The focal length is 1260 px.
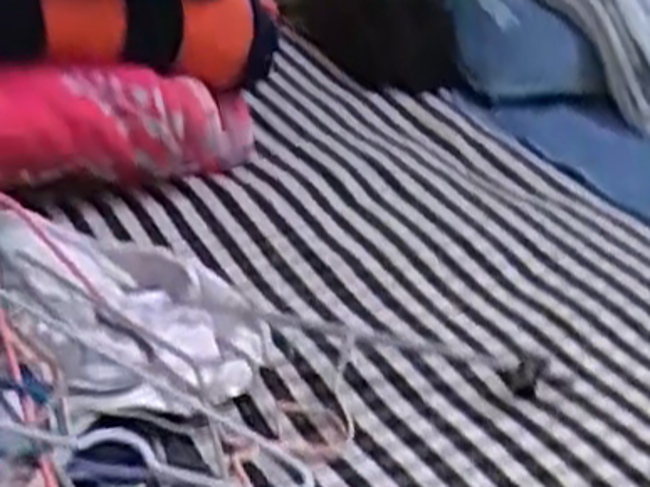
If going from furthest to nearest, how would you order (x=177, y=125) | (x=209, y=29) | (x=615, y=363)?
1. (x=209, y=29)
2. (x=177, y=125)
3. (x=615, y=363)

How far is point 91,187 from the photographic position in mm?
1072

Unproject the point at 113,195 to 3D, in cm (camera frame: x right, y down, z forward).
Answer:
(-17.8, -4.1, 107.9)

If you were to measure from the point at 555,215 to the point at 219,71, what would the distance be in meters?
0.443

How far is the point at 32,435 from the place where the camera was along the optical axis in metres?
0.672

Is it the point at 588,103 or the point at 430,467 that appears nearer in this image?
the point at 430,467

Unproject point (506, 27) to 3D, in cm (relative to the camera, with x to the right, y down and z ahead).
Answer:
(18.2, -21.6, 124.8)

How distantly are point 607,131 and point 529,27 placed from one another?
145 millimetres

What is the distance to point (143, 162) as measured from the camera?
40.73 inches

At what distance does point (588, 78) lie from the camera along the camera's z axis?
1272mm

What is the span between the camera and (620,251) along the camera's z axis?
0.985 meters

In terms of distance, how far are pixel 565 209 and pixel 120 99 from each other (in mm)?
375

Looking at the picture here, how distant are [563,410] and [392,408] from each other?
11.2 centimetres

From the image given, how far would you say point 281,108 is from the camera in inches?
39.56

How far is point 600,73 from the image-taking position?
4.207 feet

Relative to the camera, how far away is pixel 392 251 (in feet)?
3.329

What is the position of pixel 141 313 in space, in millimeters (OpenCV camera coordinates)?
(-116, 44, 816)

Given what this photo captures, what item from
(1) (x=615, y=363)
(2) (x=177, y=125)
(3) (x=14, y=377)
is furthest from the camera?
(2) (x=177, y=125)

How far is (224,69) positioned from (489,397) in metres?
0.591

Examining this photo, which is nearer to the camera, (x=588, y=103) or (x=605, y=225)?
(x=605, y=225)

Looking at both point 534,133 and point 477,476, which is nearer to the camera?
point 477,476

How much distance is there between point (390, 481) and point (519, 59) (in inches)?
23.44

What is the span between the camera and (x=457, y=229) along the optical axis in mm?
1009
